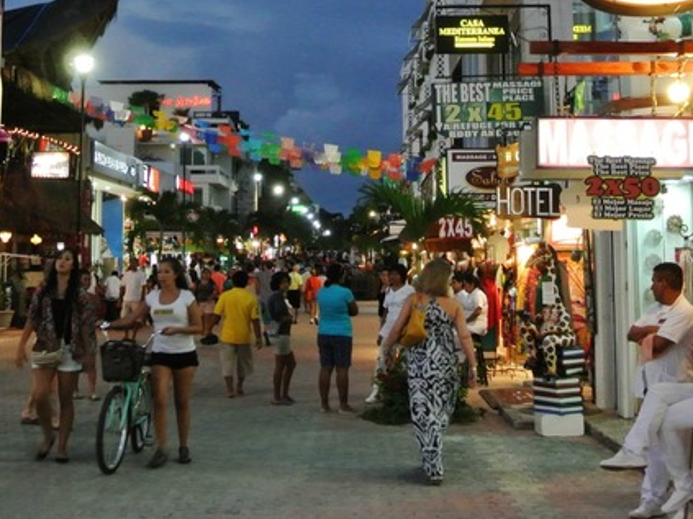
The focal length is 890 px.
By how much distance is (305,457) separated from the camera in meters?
8.13

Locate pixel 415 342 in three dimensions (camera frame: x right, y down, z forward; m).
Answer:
(0.57, 0.70, 7.50)

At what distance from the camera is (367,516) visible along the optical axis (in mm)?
6124

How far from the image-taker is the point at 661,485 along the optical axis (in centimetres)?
606

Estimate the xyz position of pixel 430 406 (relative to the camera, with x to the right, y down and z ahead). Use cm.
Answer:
(66, 117, 716)

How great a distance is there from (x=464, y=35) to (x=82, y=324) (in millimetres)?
9168

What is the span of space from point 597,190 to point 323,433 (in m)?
3.81

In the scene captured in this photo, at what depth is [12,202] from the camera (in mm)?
24847

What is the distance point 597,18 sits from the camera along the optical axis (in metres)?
12.7

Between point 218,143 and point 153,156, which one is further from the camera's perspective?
point 153,156

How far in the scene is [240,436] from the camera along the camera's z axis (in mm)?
9151

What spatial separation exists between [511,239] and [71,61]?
19726 millimetres

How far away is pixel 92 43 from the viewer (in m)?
30.6

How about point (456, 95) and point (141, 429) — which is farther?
point (456, 95)

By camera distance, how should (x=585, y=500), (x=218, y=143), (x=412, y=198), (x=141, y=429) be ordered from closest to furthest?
(x=585, y=500)
(x=141, y=429)
(x=412, y=198)
(x=218, y=143)

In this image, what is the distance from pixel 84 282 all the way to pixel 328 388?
3604 millimetres

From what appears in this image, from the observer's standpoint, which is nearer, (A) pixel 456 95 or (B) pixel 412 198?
(A) pixel 456 95

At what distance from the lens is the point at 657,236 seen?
981 centimetres

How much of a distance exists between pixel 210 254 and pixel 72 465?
45386mm

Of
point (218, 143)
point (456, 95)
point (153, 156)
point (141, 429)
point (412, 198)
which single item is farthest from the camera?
point (153, 156)

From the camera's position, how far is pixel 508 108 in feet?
50.6

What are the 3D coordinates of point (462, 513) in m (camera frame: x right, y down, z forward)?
(0.80, 1.76, 6.29)

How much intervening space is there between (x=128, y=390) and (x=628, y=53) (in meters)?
5.11
